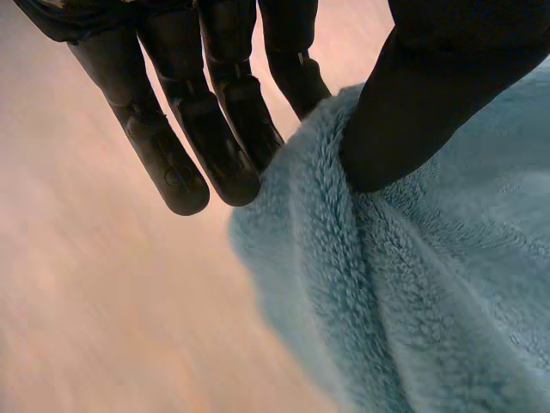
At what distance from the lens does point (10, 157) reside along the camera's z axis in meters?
0.439

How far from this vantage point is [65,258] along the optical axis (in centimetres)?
39.4

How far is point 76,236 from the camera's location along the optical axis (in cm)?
39.8

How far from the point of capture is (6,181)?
1.423ft

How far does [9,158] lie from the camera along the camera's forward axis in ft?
1.440

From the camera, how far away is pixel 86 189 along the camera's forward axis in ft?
1.345
